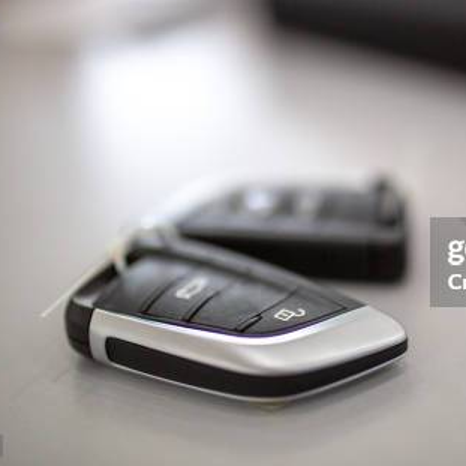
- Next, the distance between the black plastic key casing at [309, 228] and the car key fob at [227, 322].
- ~52 mm
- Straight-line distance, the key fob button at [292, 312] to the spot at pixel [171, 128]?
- ~165 mm
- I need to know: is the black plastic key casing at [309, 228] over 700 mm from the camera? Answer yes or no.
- no
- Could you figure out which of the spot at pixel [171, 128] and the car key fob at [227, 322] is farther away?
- the spot at pixel [171, 128]
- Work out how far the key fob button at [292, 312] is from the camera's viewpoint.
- ~302 mm
